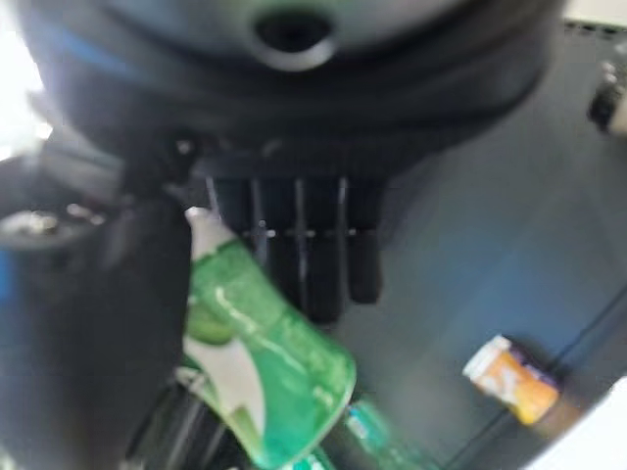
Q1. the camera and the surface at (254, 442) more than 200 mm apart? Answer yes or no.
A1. No

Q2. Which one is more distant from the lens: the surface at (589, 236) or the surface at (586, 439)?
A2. The surface at (589, 236)

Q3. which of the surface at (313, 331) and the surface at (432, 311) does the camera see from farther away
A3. The surface at (432, 311)

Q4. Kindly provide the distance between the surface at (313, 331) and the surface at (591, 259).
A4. 399 mm

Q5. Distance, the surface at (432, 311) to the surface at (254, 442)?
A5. 426 mm

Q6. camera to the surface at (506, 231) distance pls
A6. 398 mm

